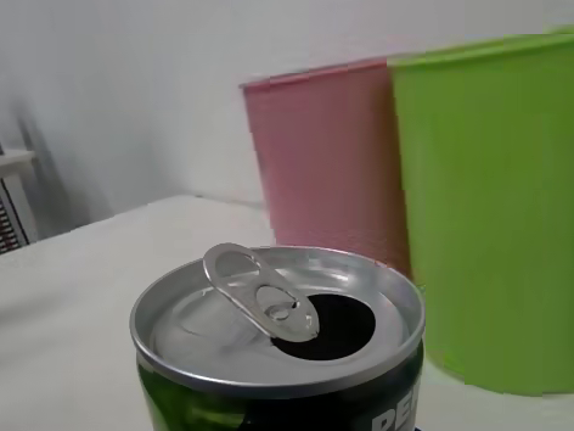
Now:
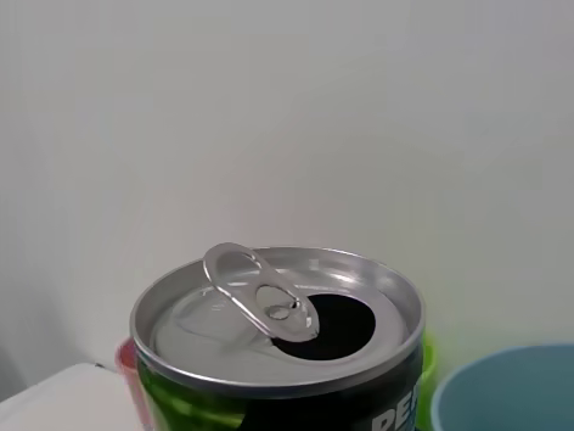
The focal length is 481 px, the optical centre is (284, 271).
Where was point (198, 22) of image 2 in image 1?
out of view
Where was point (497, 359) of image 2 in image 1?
out of view
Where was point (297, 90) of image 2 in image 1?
out of view
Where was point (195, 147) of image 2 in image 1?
out of view
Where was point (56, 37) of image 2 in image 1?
out of view
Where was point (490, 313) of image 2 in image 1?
out of view
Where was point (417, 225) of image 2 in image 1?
out of view
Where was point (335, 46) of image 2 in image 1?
out of view
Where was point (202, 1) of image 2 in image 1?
out of view
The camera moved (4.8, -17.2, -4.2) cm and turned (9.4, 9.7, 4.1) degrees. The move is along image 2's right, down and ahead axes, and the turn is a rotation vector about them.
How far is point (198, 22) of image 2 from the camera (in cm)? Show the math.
Same point in image 1: out of view, so can't triangulate
Depth ≈ 53.7 cm
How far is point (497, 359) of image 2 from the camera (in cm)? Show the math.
Same point in image 1: out of view, so can't triangulate
Depth ≈ 34.3 cm
